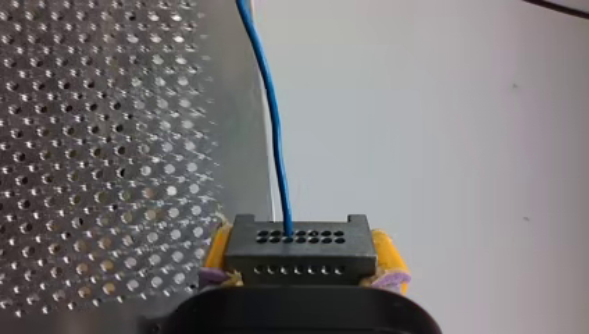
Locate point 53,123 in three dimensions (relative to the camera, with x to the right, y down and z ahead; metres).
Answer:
(-0.210, -0.048, 0.363)

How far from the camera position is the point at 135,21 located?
1.252 feet

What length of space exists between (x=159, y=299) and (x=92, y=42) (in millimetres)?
236

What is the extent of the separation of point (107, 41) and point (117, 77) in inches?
1.32

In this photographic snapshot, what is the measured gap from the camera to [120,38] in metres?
0.378

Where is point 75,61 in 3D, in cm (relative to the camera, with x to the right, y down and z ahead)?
(-19.3, -10.2, 36.9)

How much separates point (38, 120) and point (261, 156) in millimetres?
195

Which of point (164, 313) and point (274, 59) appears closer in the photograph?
point (164, 313)

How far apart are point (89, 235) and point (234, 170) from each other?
138 millimetres

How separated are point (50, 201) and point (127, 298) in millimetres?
107

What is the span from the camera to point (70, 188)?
365mm

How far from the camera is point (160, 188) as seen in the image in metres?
0.381

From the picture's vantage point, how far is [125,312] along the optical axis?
0.371 metres

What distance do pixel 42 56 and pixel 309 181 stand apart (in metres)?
0.267

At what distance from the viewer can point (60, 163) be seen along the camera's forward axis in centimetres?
36.5

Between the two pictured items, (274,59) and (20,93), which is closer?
(20,93)

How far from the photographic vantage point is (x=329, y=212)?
44.5 centimetres

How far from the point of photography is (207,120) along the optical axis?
39.3cm

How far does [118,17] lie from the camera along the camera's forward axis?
37.9 cm

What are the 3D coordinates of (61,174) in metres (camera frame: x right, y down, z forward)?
(-0.202, -0.004, 0.363)
